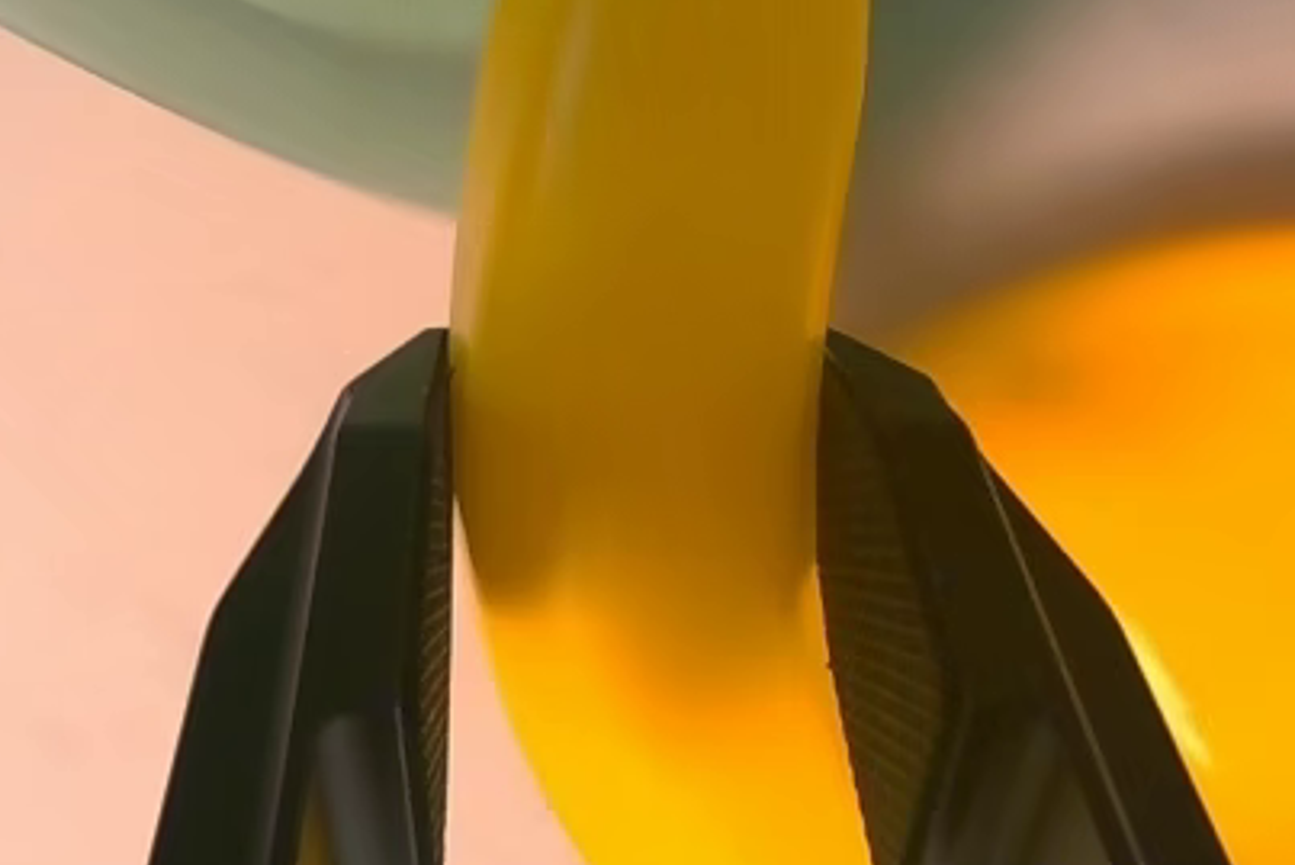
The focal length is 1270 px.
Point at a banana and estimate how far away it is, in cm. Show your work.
Position in the image: (657, 262)
Endpoints: (454, 301), (830, 298)
Span in pixels = sqrt((830 - 454)^2 + (301 - 298)^2) = 376 px
Actual span ≈ 3.4 cm
Depth = focal length * actual span / span in pixels = 1270 * 3.4 / 376 = 11.5 cm
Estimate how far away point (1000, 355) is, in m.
0.188
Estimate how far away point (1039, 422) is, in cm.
19.4
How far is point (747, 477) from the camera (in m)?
0.112
